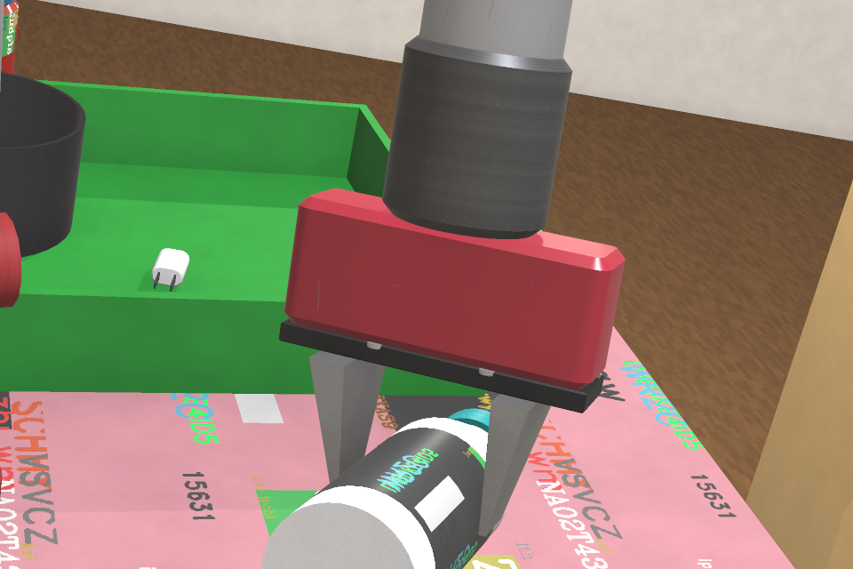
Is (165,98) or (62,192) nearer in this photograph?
(62,192)

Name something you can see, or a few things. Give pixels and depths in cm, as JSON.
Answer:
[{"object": "bottle", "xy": [396, 504], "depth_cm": 41.5}]

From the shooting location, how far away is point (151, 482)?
1002mm

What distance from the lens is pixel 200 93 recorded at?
142.8cm

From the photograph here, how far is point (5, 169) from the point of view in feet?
3.896

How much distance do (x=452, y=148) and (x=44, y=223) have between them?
87.1 centimetres

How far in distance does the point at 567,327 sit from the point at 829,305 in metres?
2.284

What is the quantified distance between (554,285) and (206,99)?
1.037 metres

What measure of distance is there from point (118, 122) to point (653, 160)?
3.224 meters

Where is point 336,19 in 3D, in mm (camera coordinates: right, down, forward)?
(-274, -806, 4784)

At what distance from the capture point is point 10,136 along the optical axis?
133.8 centimetres

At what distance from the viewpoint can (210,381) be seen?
110.7 cm

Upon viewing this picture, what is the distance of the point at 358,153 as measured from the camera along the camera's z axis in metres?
1.472

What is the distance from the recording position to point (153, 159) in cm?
143.9

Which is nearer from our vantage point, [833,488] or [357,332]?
[357,332]

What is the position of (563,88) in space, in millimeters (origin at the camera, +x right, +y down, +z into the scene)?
(38, -54, 431)

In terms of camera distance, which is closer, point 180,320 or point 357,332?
point 357,332

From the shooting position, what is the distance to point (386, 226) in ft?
1.452
